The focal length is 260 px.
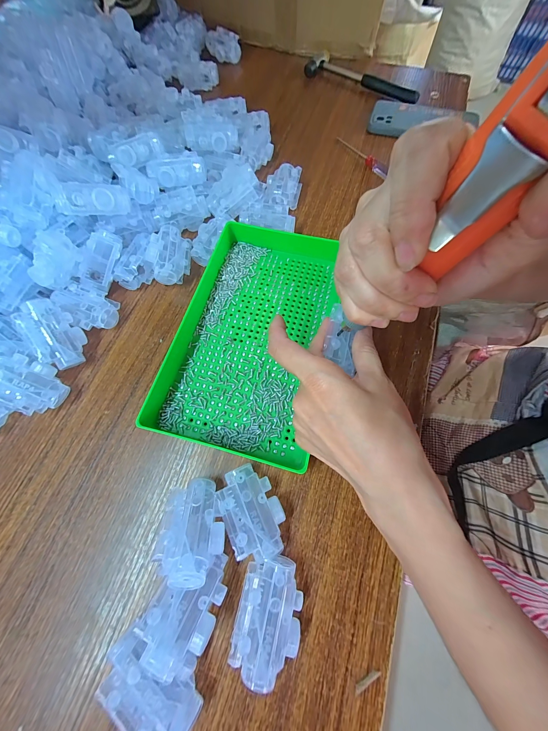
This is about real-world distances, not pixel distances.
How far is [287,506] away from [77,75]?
647 millimetres

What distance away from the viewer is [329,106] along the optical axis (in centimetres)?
44.3

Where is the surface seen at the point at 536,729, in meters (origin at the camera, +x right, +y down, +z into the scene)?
(0.133, 0.184, 0.131)

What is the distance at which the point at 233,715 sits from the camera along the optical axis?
18.0 cm

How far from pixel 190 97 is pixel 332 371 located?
1.668 feet

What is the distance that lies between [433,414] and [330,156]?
40.7cm

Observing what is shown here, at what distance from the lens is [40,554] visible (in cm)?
21.7

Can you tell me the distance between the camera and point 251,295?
0.973ft

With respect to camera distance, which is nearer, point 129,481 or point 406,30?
point 129,481

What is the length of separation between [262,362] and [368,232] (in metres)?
0.165

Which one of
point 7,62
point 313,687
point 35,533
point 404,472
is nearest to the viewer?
point 404,472

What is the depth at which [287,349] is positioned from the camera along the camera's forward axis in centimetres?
18.4

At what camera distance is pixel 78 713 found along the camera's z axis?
0.180 meters

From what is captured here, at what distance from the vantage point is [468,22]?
119.5cm

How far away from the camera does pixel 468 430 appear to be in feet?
1.009

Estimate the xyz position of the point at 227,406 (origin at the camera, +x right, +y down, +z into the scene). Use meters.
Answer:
(-0.045, 0.040, 0.251)

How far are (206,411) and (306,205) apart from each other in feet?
1.026

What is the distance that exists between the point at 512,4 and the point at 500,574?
86.21 inches

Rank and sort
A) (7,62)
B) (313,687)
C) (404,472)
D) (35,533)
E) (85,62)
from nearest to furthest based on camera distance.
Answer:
1. (404,472)
2. (313,687)
3. (35,533)
4. (7,62)
5. (85,62)

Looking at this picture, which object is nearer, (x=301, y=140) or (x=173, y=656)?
(x=173, y=656)

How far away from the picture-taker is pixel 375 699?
18.2 cm

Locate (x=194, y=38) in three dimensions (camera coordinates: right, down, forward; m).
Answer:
(-0.143, -0.591, 0.468)

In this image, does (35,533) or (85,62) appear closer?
(35,533)
